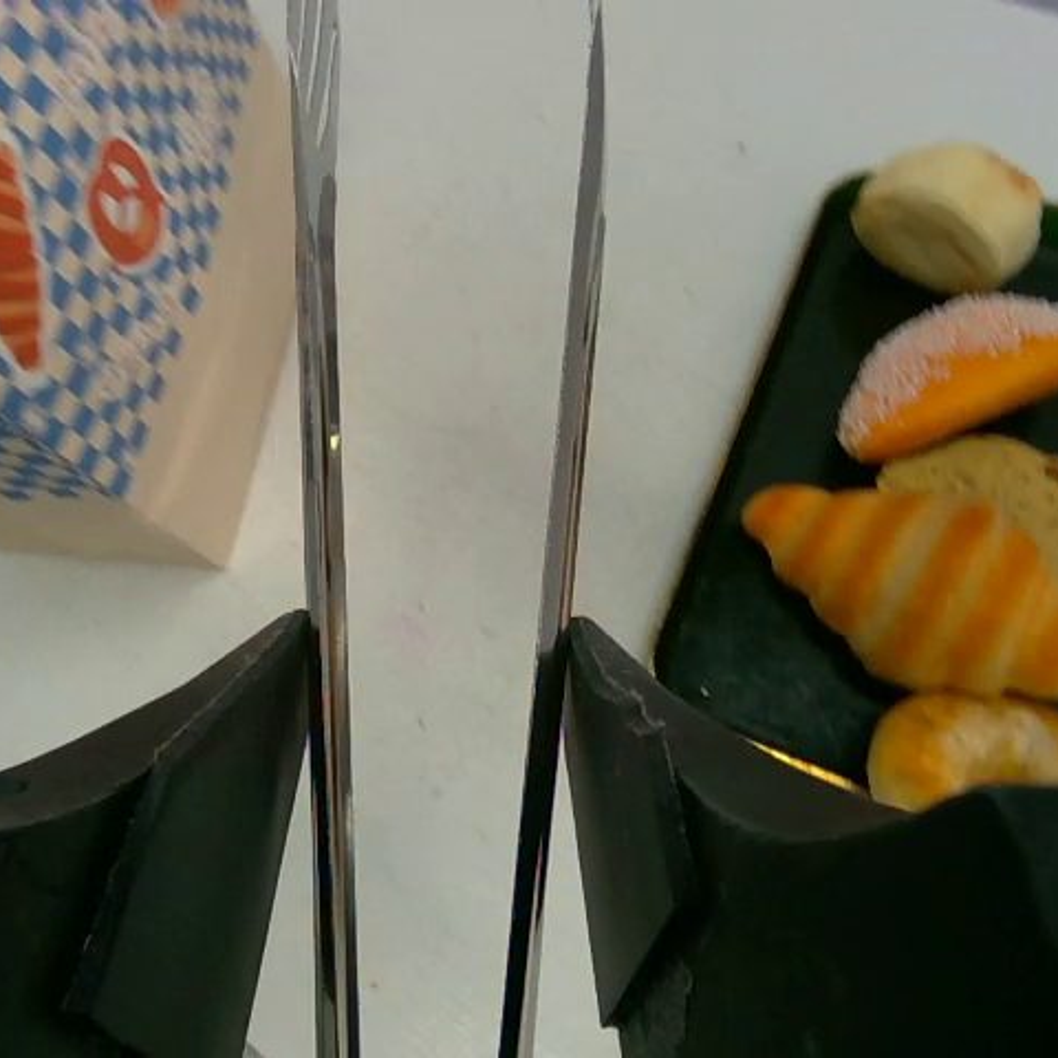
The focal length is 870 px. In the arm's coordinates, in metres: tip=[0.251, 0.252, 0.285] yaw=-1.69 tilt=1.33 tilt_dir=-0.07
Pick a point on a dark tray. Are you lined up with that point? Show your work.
Dark tray: pixel (743, 651)
Where the gripper would land if lowered straight down: (570, 824)
Gap right in the image ~ 0.083 m
Gap up in the image ~ 0.074 m
Image right, in the arm's axes = (cos(yaw), sin(yaw)) = (cos(-1.69), sin(-1.69)) = (-0.119, -0.993)
Image up, in the arm's axes = (-sin(yaw), cos(yaw)) = (0.993, -0.119)
Move = gap right * image right + gap up * image up = 0.083 * (-0.119, -0.993) + 0.074 * (0.993, -0.119) = (0.064, -0.091) m
New position = tip + move = (0.251, 0.252) + (0.064, -0.091) = (0.315, 0.161) m
Distance to move = sqrt(0.064**2 + (-0.091)**2) = 0.111 m
Lined up (within 0.02 m)? 0.111 >= 0.02, so no
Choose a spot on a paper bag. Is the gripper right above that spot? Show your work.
Paper bag: pixel (34, 214)
Where the gripper would land if lowered straight down: (570, 824)
Gap right in the image ~ -0.160 m
Gap up in the image ~ 0.178 m
Image right, in the arm's axes = (cos(yaw), sin(yaw)) = (cos(-1.69), sin(-1.69)) = (-0.119, -0.993)
Image up, in the arm's axes = (-sin(yaw), cos(yaw)) = (0.993, -0.119)
Move = gap right * image right + gap up * image up = -0.160 * (-0.119, -0.993) + 0.178 * (0.993, -0.119) = (0.196, 0.138) m
New position = tip + move = (0.251, 0.252) + (0.196, 0.138) = (0.447, 0.390) m
Distance to move = sqrt(0.196**2 + 0.138**2) = 0.240 m
Lined up (within 0.02 m)? 0.240 >= 0.02, so no
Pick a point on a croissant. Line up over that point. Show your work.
Croissant: pixel (944, 596)
Where the gripper would land if lowered straight down: (570, 824)
Gap right in the image ~ 0.149 m
Gap up in the image ~ 0.070 m
Image right, in the arm's axes = (cos(yaw), sin(yaw)) = (cos(-1.69), sin(-1.69)) = (-0.119, -0.993)
Image up, in the arm's axes = (-sin(yaw), cos(yaw)) = (0.993, -0.119)
Move = gap right * image right + gap up * image up = 0.149 * (-0.119, -0.993) + 0.070 * (0.993, -0.119) = (0.052, -0.156) m
New position = tip + move = (0.251, 0.252) + (0.052, -0.156) = (0.303, 0.096) m
Distance to move = sqrt(0.052**2 + (-0.156)**2) = 0.164 m
Lined up to begin with (within 0.02 m)? 0.164 >= 0.02, so no
